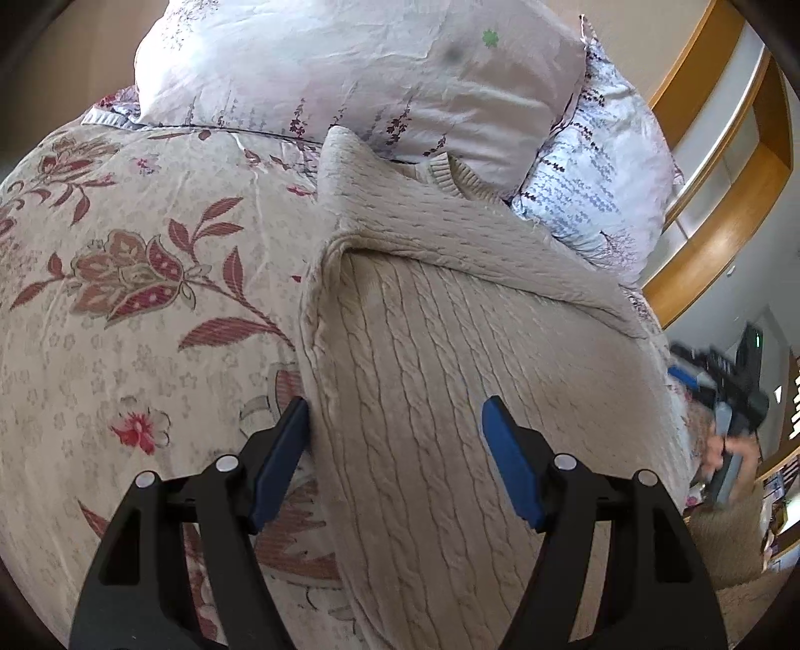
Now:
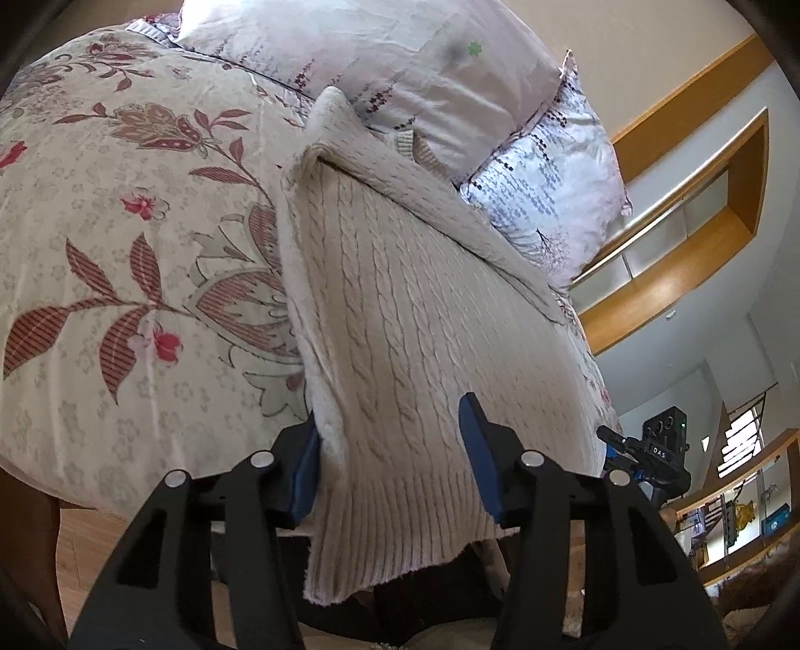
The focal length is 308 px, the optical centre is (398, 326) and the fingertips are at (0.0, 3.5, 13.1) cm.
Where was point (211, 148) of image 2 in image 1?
[198, 285]
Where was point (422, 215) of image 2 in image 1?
[488, 276]
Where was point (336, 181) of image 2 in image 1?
[376, 280]
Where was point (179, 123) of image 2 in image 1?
[151, 255]
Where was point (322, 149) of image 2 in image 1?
[346, 242]
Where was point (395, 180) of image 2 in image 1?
[447, 239]
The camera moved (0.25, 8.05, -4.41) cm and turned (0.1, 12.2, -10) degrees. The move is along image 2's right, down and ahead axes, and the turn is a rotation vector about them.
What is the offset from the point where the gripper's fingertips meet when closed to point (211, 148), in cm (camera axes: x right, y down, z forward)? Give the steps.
In image 1: (198, 285)
Lens distortion: too large to triangulate
Estimated depth ~ 15.6 cm
Right of the camera ~ -12.8 cm
Down from the camera ~ -12.3 cm
From the fingertips = (right, down, depth) - fingertips = (-12.8, -12.3, 15.6) - (0.0, 3.5, 13.1) = (-12.8, -15.8, 2.5) cm
Would closing now pinch that exact spot? no
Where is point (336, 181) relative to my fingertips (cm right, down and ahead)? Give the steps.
In image 1: (376, 280)
Lens distortion: too large to triangulate
Estimated depth ~ 21.7 cm
Right of the camera ~ -4.8 cm
Down from the camera ~ -11.2 cm
From the fingertips = (right, down, depth) - fingertips = (-4.8, -11.2, 21.7) - (0.0, 3.5, 13.1) = (-4.8, -14.7, 8.6) cm
Would closing now pinch that exact spot? no
